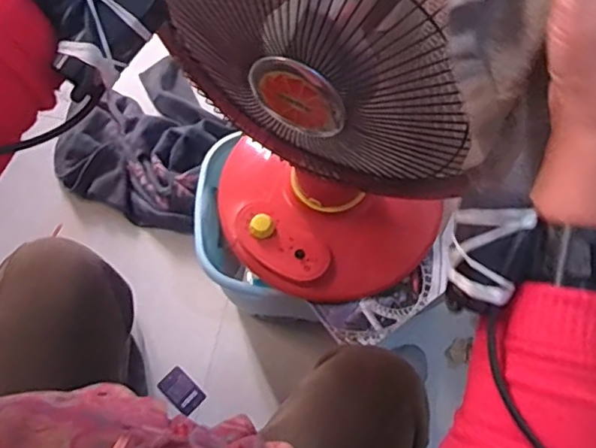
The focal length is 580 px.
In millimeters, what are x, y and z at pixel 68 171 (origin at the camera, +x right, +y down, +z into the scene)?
(-484, -110, 1226)

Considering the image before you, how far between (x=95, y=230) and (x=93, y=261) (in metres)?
0.54

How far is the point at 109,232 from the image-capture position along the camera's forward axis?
1.17 metres

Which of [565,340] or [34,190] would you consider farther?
[34,190]

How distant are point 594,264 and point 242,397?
80.6cm

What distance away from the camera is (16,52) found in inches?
12.38

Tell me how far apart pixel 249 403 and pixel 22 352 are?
1.552 feet

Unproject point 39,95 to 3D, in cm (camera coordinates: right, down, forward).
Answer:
(-15.2, -7.6, 34.1)

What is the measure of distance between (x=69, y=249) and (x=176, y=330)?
47.0 centimetres

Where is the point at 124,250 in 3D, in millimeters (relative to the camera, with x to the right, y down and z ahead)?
(-343, 53, 1145)

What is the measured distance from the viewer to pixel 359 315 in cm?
79.9

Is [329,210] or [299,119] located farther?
[329,210]

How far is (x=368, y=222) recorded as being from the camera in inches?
31.63

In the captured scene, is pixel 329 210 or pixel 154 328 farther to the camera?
pixel 154 328

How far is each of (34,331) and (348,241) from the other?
40.8cm

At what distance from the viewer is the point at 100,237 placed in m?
1.17

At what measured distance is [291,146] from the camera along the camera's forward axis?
27.82 inches

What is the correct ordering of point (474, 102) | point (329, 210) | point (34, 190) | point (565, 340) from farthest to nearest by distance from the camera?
point (34, 190) > point (329, 210) > point (474, 102) > point (565, 340)

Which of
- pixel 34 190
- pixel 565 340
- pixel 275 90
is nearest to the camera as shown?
pixel 565 340

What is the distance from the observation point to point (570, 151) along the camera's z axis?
319 millimetres

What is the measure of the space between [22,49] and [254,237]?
513 millimetres

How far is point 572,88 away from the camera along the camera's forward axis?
31.2cm

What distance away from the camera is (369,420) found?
569 mm
